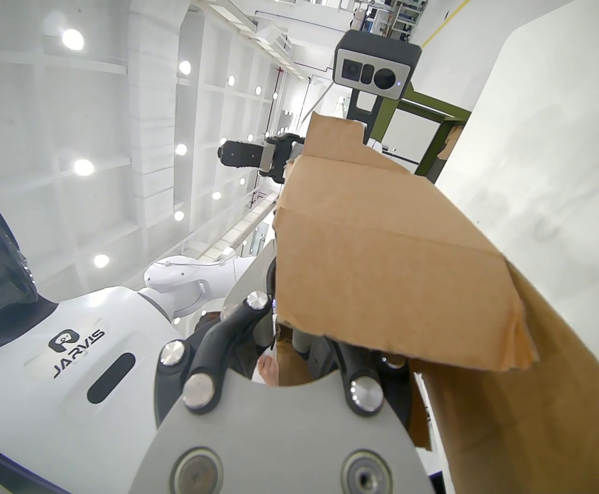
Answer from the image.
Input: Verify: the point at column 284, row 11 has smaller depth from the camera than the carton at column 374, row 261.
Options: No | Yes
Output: No
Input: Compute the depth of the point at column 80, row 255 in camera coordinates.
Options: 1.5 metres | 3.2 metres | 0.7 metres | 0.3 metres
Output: 3.2 metres
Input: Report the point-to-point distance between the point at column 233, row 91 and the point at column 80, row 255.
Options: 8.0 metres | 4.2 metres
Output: 4.2 metres
